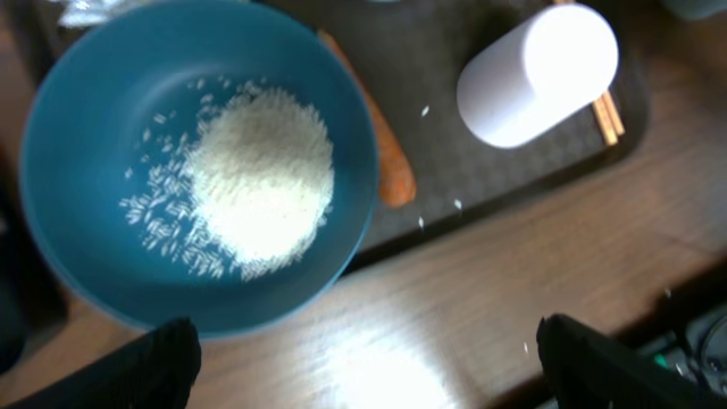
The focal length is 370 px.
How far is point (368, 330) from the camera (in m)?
0.270
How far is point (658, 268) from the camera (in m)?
0.296
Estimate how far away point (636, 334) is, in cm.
29.3
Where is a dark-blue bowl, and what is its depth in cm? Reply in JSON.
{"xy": [180, 41], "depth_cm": 24.3}
